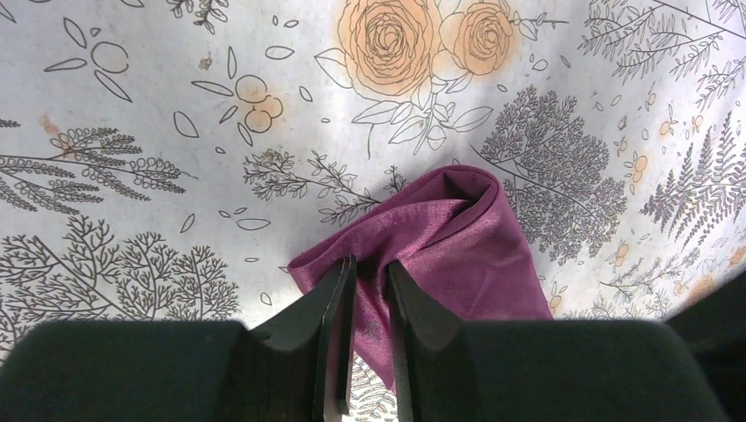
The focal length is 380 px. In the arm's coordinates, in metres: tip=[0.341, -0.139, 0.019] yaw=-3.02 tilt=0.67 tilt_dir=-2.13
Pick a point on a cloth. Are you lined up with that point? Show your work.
Cloth: at (443, 228)
Spot straight below the gripper: (369, 262)
Error right in the picture ~ 0.030 m
Error up in the picture ~ 0.012 m
Picture right, in the arm's axes = (cos(yaw), sin(yaw)) = (cos(-3.02), sin(-3.02)) = (-0.993, -0.121)
Picture up, in the arm's axes = (-sin(yaw), cos(yaw)) = (0.121, -0.993)
Move = error right * picture right + error up * picture up = 0.030 * (-0.993, -0.121) + 0.012 * (0.121, -0.993) = (-0.028, -0.016) m
Target = tip + move = (0.341, -0.139) + (-0.028, -0.016) = (0.313, -0.155) m
Distance to move = sqrt((-0.028)**2 + (-0.016)**2) = 0.032 m
Lined up (within 0.02 m)? 0.032 >= 0.02, so no
